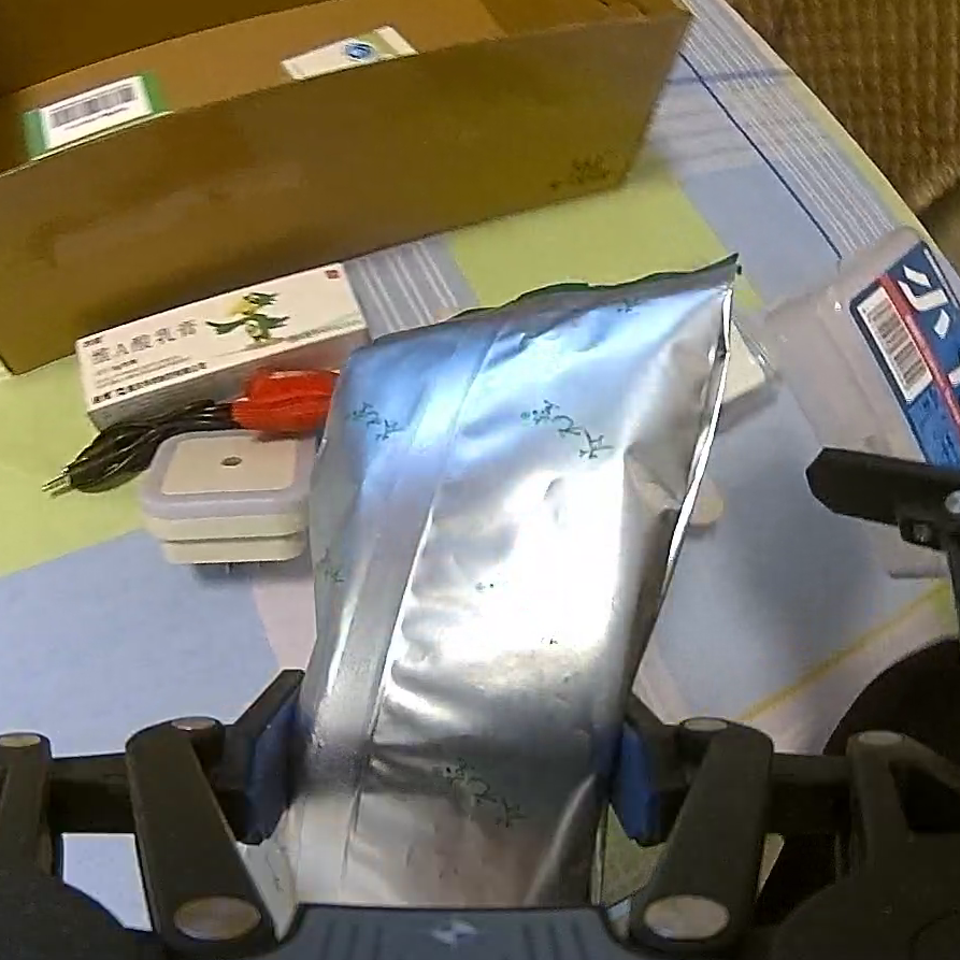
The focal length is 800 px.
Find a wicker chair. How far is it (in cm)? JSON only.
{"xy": [943, 14], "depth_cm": 64.5}
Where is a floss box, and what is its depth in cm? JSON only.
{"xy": [921, 358], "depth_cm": 17.3}
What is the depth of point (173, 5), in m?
0.390
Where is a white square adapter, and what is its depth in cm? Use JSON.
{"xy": [228, 509], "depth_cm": 27.6}
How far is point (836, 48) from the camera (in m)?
0.803
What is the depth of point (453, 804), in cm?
11.4
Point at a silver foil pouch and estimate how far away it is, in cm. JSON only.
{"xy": [513, 562], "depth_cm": 11.9}
